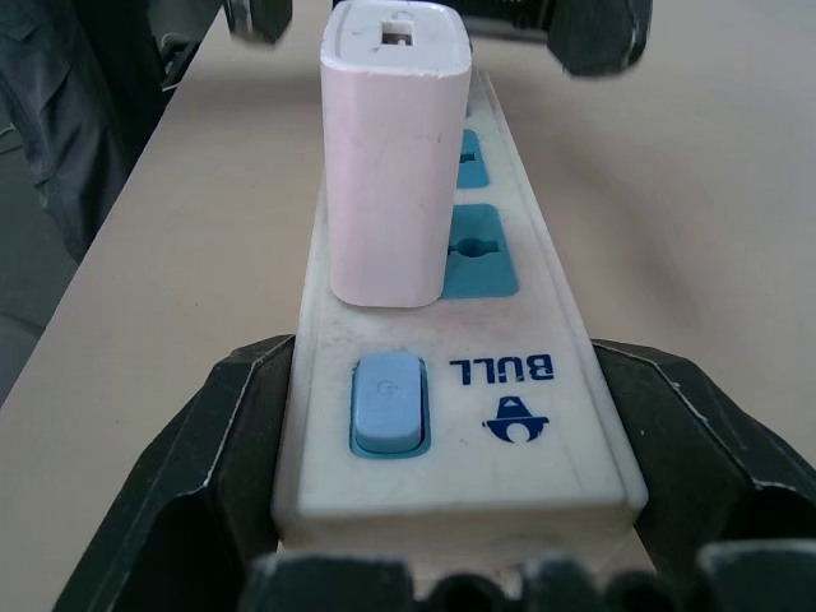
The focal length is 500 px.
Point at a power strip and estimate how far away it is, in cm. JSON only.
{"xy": [511, 408], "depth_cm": 8.3}
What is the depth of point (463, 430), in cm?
8.0
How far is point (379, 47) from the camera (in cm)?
7.8
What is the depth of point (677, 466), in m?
0.068
